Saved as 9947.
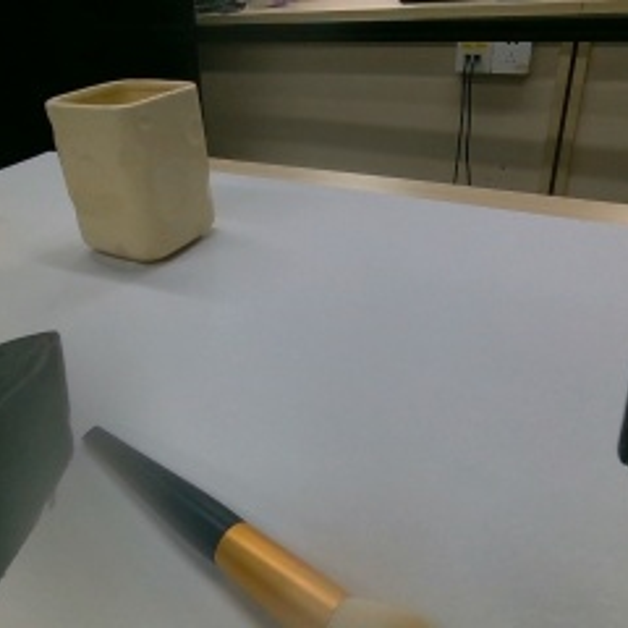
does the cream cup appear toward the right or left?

left

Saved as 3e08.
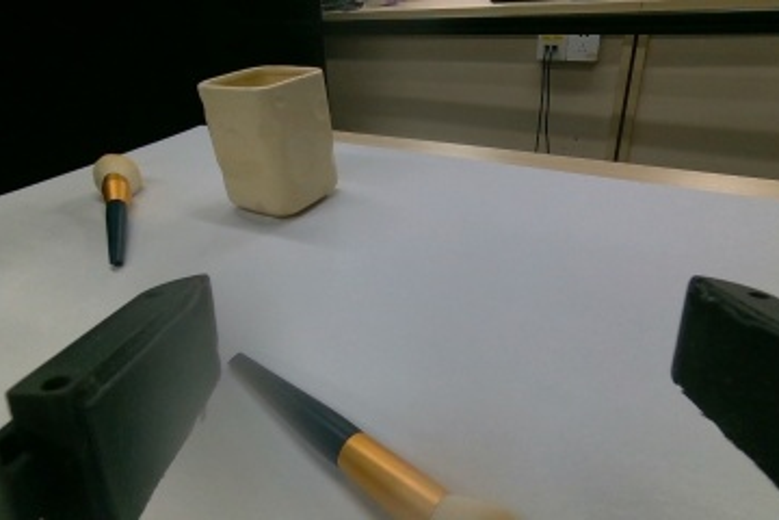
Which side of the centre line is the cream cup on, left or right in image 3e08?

left

